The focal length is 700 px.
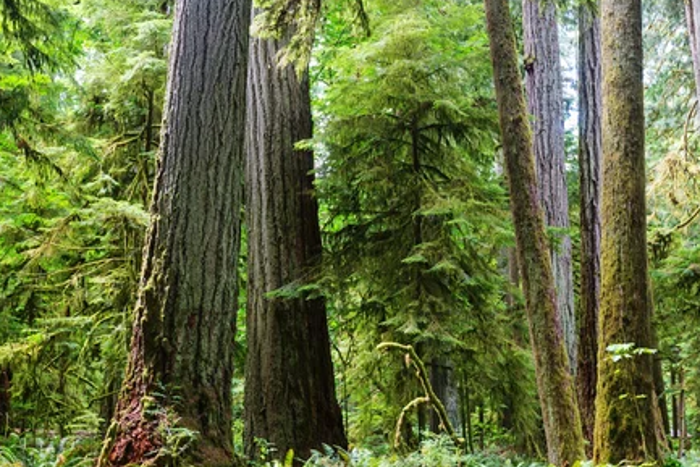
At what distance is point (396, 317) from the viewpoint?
7.00 m

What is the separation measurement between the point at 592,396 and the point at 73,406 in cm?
649

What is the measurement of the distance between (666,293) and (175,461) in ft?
31.1

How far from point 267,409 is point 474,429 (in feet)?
19.2

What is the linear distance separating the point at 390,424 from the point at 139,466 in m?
3.97

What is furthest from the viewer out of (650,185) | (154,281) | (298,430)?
(650,185)

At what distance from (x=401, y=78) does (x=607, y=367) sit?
380 cm

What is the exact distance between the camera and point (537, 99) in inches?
399

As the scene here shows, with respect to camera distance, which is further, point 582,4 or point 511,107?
point 582,4

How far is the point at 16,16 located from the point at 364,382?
5.02 meters

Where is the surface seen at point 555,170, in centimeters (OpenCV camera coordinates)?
(294, -91, 998)

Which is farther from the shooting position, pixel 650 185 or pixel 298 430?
pixel 650 185

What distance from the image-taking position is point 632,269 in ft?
17.0

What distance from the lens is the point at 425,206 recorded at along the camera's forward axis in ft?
24.0

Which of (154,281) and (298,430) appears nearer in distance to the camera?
(154,281)

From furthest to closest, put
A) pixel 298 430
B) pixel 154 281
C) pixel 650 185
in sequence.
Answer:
pixel 650 185 → pixel 298 430 → pixel 154 281

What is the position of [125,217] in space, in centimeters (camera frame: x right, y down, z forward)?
(-265, -19, 816)

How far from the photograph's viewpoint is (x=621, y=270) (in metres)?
5.23

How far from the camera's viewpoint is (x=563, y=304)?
9818 mm

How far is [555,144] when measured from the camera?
10.1 metres

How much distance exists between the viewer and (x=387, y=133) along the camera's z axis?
7.97 metres

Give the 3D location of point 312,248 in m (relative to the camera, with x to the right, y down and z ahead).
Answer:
(-0.44, 0.17, 8.25)

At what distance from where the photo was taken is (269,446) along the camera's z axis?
7408mm
